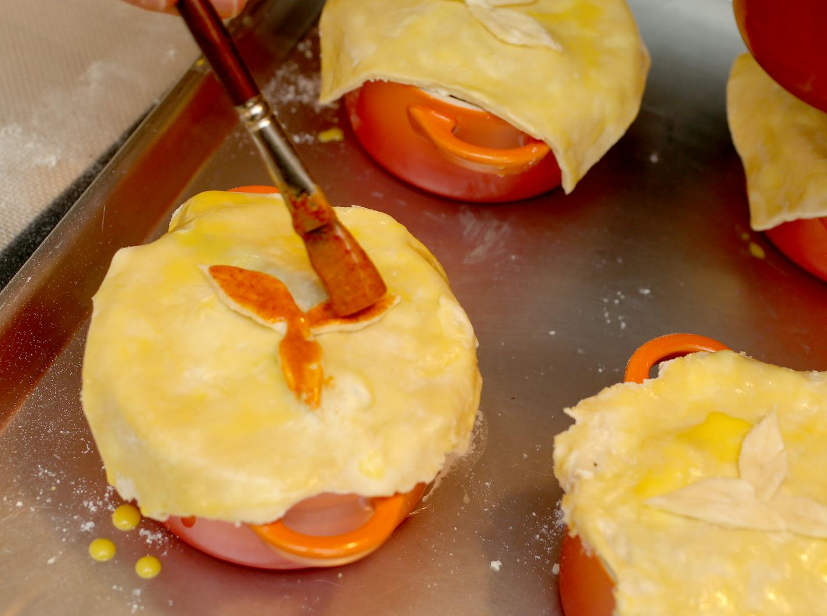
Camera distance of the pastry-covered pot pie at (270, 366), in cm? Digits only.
38.4

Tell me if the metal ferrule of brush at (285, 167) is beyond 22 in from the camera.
no

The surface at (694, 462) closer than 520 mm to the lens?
yes

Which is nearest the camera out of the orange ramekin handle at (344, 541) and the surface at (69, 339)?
orange ramekin handle at (344, 541)

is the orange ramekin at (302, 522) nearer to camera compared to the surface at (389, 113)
yes

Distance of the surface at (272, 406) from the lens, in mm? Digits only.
378

